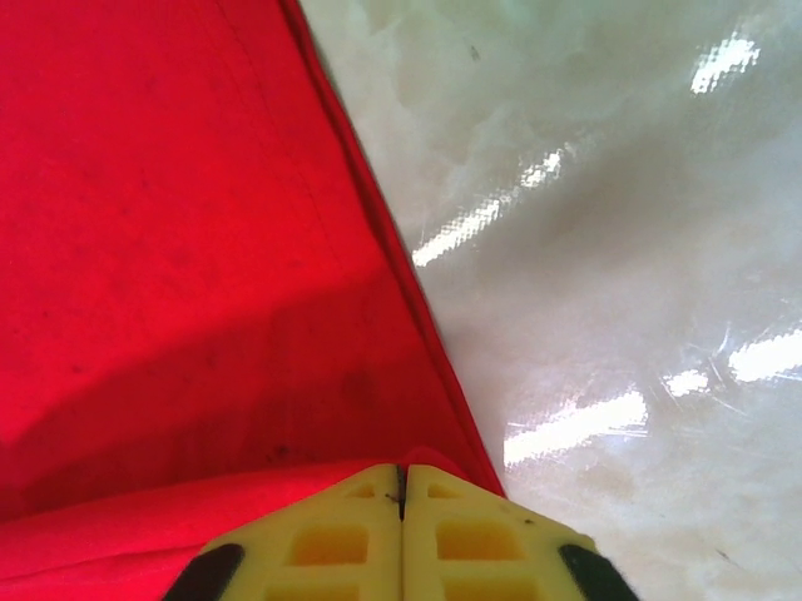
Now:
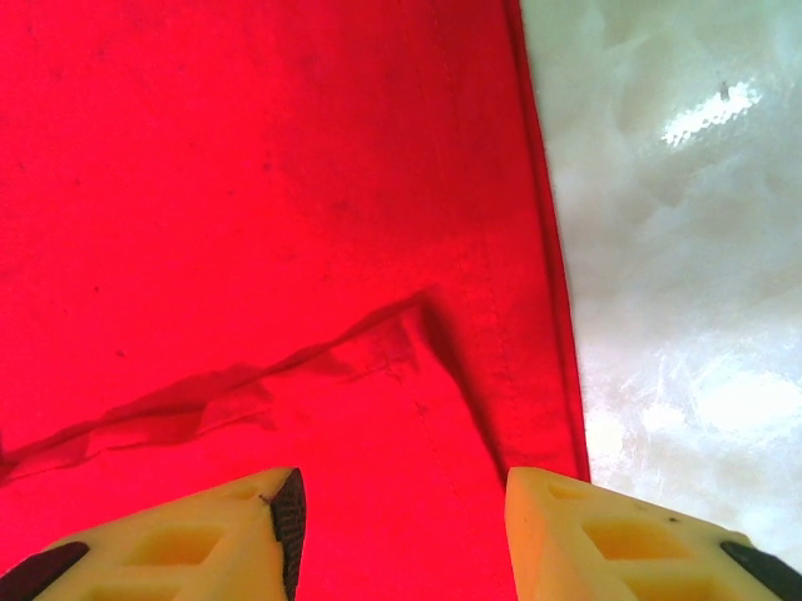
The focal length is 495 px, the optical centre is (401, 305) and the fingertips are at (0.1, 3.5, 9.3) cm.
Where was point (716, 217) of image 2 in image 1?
[501, 166]
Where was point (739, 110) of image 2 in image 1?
[492, 69]
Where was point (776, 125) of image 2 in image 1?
[523, 77]
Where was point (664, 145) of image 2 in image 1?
[441, 111]
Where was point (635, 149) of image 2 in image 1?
[419, 118]
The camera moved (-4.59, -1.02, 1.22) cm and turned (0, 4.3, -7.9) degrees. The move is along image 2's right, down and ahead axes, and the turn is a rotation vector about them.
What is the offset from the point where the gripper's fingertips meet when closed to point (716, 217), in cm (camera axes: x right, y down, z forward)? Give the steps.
Match in image 1: (501, 166)
Lens distortion: small
With the camera's turn undone = (501, 166) rotated by (0, -4.3, 7.9) degrees = (481, 180)
Parallax in x = 481 - 716 = -235 px
Pixels from centre = 481 - 401 = 80 px
Depth = (focal length × move right - pixels from centre × move ahead) / parallax = (495 × (-4.59) - 80 × 1.22) / (-235) = (-2272.05 - 97.6) / (-235) = -2369.65 / (-235) = 10.1 cm
Right of the camera = (x - centre x) × depth / focal length = (716 - 401) × 10.1 / 495 = 6.4 cm
Down from the camera = (y - centre y) × depth / focal length = (217 - 305) × 10.1 / 495 = -1.8 cm
Offset = (right, down, depth) - fingertips = (6.4, -1.8, 10.1) - (0.1, 3.5, 9.3) = (6.3, -5.3, 0.8) cm
Between the fingers? no
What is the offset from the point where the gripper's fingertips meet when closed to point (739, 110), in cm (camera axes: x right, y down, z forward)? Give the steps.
Match in image 1: (492, 69)
Lens distortion: small
With the camera's turn undone = (492, 69) rotated by (0, -4.3, 7.9) degrees = (485, 84)
Parallax in x = 485 - 739 = -254 px
Pixels from centre = 485 - 401 = 84 px
Depth = (focal length × move right - pixels from centre × move ahead) / parallax = (495 × (-4.59) - 84 × 1.22) / (-254) = (-2272.05 - 102.48) / (-254) = -2374.53 / (-254) = 9.3 cm
Right of the camera = (x - centre x) × depth / focal length = (739 - 401) × 9.3 / 495 = 6.4 cm
Down from the camera = (y - centre y) × depth / focal length = (110 - 305) × 9.3 / 495 = -3.7 cm
Offset = (right, down, depth) - fingertips = (6.4, -3.7, 9.3) - (0.1, 3.5, 9.3) = (6.3, -7.2, 0.0) cm
Between the fingers? no
